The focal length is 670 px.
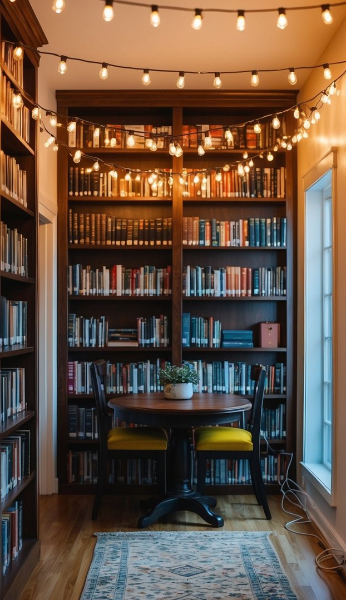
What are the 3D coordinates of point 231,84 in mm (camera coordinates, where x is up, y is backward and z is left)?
(1647, -5018, -448)

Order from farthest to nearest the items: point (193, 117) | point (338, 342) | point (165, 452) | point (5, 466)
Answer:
point (193, 117) > point (165, 452) > point (338, 342) > point (5, 466)

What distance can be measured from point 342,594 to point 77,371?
2603 mm

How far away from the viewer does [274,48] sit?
426cm

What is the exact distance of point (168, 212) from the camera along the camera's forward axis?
17.8ft

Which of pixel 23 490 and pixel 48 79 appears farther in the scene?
pixel 48 79

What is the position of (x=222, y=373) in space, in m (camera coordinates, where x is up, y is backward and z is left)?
(-0.57, -5.19, -0.39)

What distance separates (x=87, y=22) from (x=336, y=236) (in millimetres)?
1926

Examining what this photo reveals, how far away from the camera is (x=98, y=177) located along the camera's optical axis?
5215 mm

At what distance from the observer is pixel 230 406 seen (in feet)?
14.1

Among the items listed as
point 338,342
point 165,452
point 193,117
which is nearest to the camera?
point 338,342

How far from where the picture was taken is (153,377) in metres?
5.19

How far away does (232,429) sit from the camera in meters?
4.76

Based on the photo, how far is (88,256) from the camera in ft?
17.7

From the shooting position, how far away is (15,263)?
3.44 m

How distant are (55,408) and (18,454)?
170 cm

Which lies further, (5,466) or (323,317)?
(323,317)

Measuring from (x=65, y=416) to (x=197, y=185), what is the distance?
2.07m

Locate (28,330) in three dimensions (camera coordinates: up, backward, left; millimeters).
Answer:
(-171, -3749, 813)

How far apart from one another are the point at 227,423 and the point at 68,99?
2.78 metres

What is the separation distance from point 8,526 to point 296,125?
11.7 feet

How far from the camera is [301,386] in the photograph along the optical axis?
4930 mm

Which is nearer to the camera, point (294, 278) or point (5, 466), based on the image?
point (5, 466)
